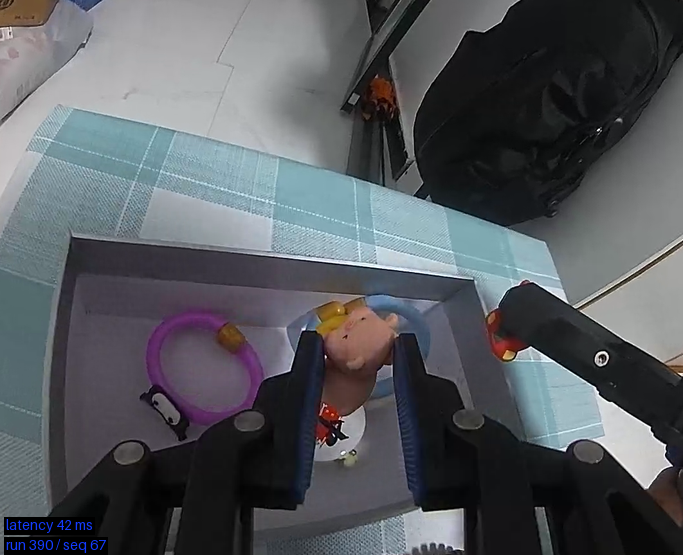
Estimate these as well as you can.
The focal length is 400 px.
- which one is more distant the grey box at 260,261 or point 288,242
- point 288,242
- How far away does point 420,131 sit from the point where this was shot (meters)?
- approx. 0.590 meters
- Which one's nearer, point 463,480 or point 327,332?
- point 463,480
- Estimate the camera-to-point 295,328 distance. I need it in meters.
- approx. 0.193 meters
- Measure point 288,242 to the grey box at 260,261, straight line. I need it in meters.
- approx. 0.087 meters
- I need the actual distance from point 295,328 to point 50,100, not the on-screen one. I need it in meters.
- approx. 0.856 meters
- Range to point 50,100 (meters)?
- approx. 0.629 meters
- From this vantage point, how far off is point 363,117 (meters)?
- approx. 1.045 meters
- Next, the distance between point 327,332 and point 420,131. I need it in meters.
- approx. 0.545 meters
